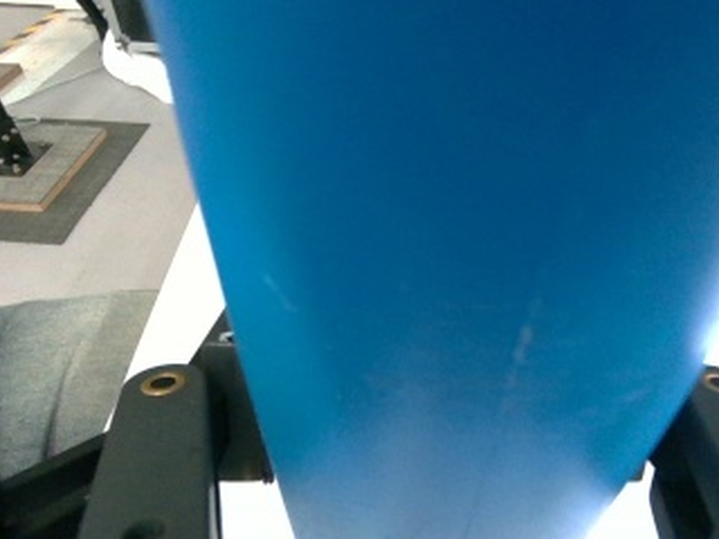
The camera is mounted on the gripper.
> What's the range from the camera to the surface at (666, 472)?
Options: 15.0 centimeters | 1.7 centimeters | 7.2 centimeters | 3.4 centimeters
7.2 centimeters
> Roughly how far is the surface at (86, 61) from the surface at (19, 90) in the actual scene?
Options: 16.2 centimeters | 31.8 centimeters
31.8 centimeters
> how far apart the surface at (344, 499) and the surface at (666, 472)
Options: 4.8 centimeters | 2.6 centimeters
4.8 centimeters
